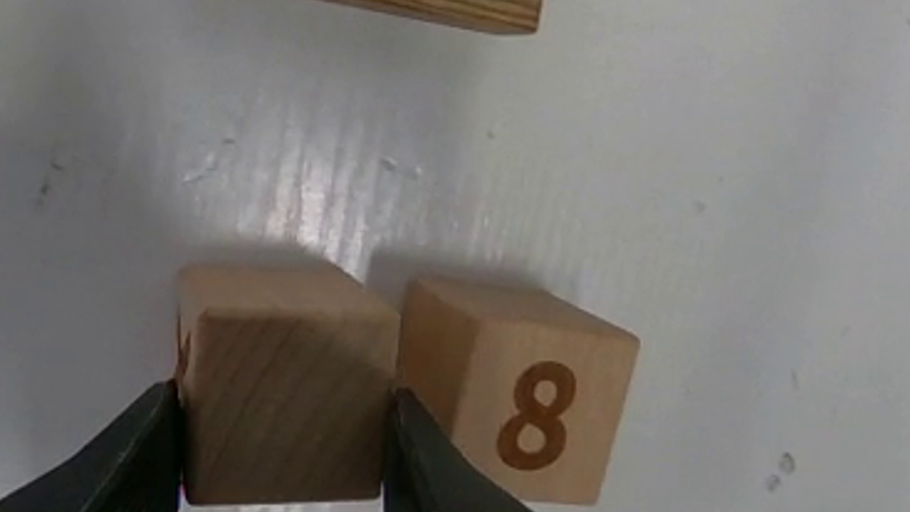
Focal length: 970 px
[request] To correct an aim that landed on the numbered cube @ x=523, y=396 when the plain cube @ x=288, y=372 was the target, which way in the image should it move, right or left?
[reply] left
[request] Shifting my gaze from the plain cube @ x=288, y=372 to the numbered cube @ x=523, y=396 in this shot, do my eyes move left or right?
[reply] right
